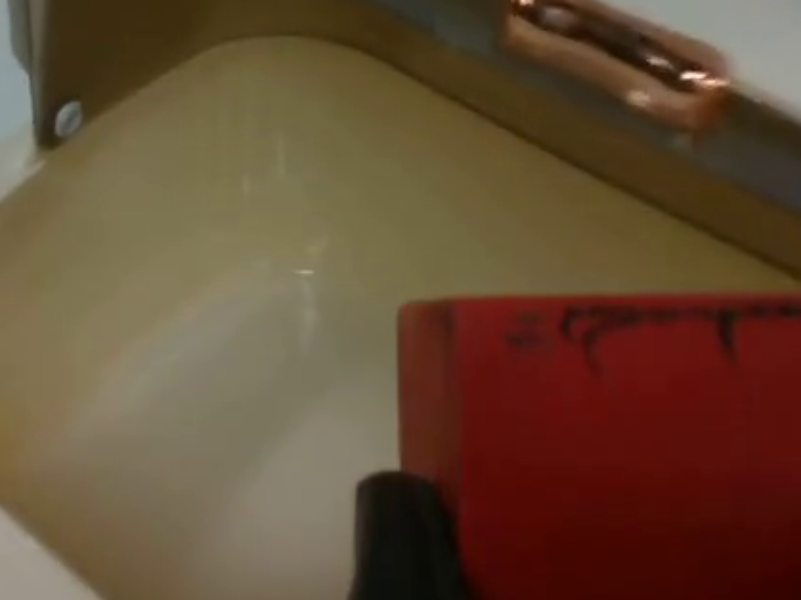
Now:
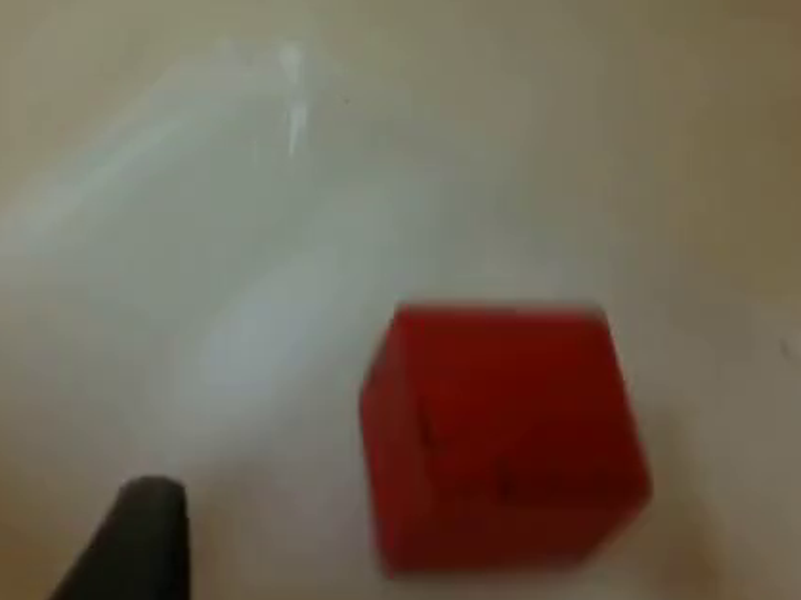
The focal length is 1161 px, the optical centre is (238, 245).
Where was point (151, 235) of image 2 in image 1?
[213, 404]
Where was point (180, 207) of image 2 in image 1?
[234, 384]
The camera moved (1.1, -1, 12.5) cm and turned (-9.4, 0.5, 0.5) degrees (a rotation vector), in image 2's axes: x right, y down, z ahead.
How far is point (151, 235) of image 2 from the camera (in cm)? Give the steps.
In image 1: (213, 404)
Lens distortion: small
Corrected for the turn = (213, 404) rotated by (9.4, -0.5, -0.5) degrees = (204, 213)
Shift in x = 204 - 151 = 53 px
Pixels from centre = 204 - 238 = -34 px
Depth = (focal length × move right - pixels from centre × move ahead) / shift = (1161 × 1.1 - (-34) × 12.5) / 53 = (1277.1 - (-425)) / 53 = 1702.1 / 53 = 32.1 cm
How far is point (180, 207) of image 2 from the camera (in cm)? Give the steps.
In image 1: (234, 384)
Lens distortion: small
Corrected for the turn = (234, 384) rotated by (9.4, -0.5, -0.5) degrees = (224, 193)
Shift in x = 224 - 180 = 44 px
Pixels from centre = 224 - 238 = -14 px
Depth = (focal length × move right - pixels from centre × move ahead) / shift = (1161 × 1.1 - (-14) × 12.5) / 44 = (1277.1 - (-175)) / 44 = 1452.1 / 44 = 33.0 cm
